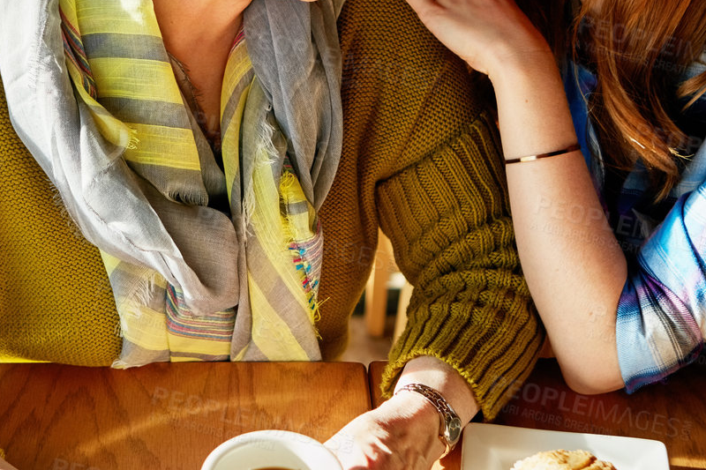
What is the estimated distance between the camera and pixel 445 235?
147 cm

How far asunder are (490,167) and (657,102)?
0.21 m

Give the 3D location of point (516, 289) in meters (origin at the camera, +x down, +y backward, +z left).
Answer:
(0.06, -1.40, -0.19)

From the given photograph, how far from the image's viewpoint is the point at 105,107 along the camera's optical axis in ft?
4.51

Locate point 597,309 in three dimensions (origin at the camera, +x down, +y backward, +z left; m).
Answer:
(0.08, -1.34, -0.27)

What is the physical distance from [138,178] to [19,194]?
0.14 meters

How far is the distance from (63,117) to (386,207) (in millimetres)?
468

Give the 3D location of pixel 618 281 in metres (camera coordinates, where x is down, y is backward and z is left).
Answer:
(0.05, -1.36, -0.30)

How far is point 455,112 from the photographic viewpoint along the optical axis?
148cm

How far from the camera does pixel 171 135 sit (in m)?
1.38

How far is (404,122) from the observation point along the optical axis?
1472mm

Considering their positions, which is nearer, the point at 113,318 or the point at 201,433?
the point at 201,433

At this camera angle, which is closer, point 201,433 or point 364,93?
point 201,433

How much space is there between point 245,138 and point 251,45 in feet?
0.39

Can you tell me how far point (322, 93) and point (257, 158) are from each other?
0.38 feet

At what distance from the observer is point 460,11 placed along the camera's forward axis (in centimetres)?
143

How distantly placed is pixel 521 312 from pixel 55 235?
0.57 metres

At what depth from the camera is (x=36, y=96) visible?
1260 millimetres

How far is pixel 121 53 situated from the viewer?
1.36 meters

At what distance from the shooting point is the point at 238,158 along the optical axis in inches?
56.6
